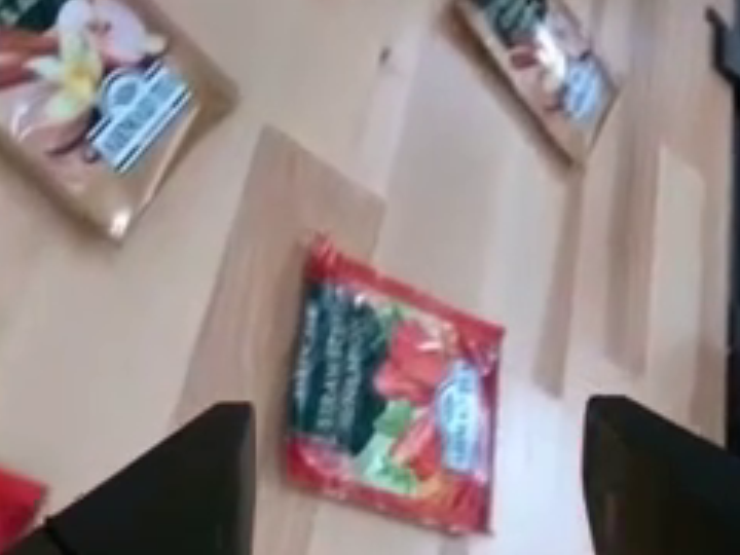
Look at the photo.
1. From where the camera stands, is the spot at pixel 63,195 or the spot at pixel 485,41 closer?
The spot at pixel 63,195
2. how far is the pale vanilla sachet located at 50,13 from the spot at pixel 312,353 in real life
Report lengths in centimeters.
Approx. 10.5 cm
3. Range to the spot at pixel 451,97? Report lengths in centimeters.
Approx. 33.2 cm
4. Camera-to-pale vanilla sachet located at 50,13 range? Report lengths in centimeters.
Approx. 22.9 cm
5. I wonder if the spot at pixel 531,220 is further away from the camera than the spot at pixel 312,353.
Yes
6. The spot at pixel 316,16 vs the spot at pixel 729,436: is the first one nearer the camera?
Yes
